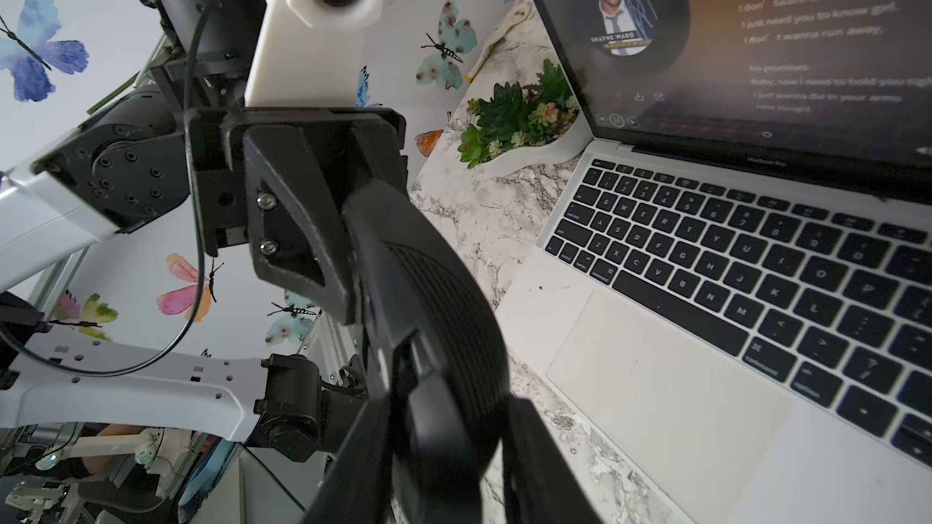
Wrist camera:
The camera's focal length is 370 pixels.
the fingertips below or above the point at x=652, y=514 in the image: Above
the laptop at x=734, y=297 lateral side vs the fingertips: Right
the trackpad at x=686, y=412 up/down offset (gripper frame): Down by 12 cm
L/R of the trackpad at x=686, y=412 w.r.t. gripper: Right
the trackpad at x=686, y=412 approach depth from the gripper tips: 10 cm
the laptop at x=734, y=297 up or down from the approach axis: Down
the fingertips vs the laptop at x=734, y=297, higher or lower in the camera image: Lower
